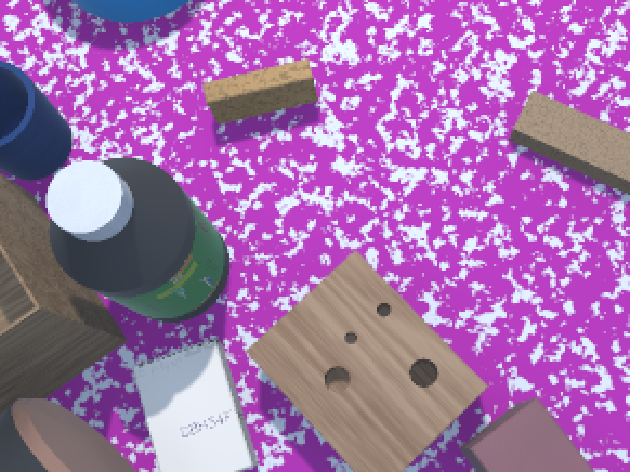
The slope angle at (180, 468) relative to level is 0 degrees.
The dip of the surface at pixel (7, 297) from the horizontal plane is 0 degrees.
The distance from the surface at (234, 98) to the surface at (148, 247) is 125 mm.
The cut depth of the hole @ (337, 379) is 10 mm.
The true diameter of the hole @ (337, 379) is 12 mm.
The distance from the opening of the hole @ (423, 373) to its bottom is 20 mm.
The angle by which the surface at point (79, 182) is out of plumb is 90 degrees.
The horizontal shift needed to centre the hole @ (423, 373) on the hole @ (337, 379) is 41 mm.
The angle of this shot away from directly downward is 16 degrees.
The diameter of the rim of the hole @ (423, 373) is 14 mm.
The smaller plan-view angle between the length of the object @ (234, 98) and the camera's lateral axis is 13 degrees.
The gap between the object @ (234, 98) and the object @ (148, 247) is 55 mm.
